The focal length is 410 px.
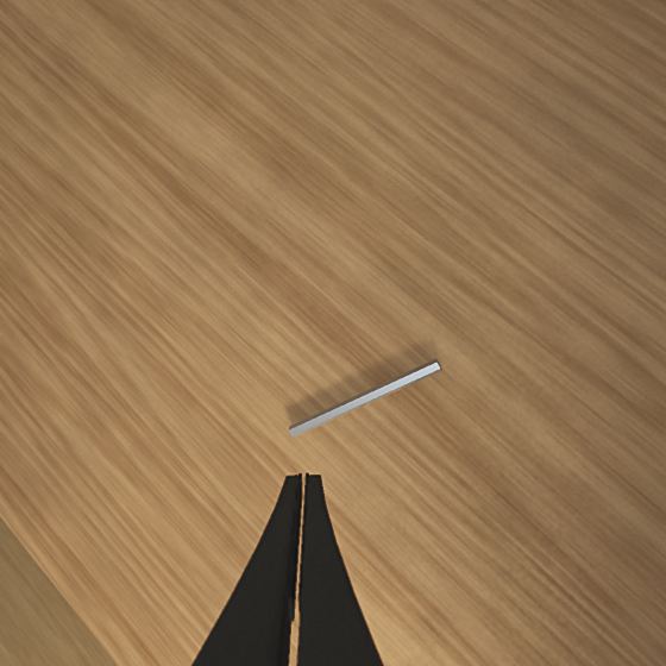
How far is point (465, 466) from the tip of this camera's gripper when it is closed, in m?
0.104

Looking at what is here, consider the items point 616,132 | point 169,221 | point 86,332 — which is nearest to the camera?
point 616,132

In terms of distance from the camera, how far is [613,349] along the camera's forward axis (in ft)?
0.582

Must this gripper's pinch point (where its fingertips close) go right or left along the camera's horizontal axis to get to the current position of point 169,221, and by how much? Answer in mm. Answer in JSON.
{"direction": "left", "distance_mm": 85}

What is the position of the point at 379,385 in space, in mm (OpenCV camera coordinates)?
(23, 26, 203)

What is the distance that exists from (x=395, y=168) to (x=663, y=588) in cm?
22.0

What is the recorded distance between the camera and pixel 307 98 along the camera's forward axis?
0.210 metres

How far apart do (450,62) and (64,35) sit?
232 millimetres

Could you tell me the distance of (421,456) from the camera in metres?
0.202

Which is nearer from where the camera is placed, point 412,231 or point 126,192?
point 412,231

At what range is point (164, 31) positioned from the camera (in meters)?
0.232

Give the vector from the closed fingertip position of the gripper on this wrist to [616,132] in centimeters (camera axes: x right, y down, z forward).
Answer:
(12.8, -12.9, 4.9)

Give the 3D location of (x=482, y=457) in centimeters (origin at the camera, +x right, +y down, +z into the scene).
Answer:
(7.0, 5.8, 19.4)

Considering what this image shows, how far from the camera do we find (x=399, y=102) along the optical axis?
0.198 m

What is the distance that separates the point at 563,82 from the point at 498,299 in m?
0.096

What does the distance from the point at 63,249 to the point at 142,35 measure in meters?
0.134

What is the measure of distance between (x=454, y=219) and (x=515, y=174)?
0.104ft

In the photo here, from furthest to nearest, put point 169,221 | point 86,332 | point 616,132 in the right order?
point 86,332
point 169,221
point 616,132

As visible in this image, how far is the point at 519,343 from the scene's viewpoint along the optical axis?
7.39 inches

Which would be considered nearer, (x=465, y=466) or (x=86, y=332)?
(x=465, y=466)

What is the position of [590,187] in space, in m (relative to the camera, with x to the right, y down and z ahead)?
(0.110, -0.062, 0.177)

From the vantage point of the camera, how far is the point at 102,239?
0.250 metres

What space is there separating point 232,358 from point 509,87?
0.188 meters

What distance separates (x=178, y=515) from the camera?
24.3 cm

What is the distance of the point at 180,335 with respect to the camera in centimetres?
23.8

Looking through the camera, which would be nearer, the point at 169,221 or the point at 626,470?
the point at 626,470
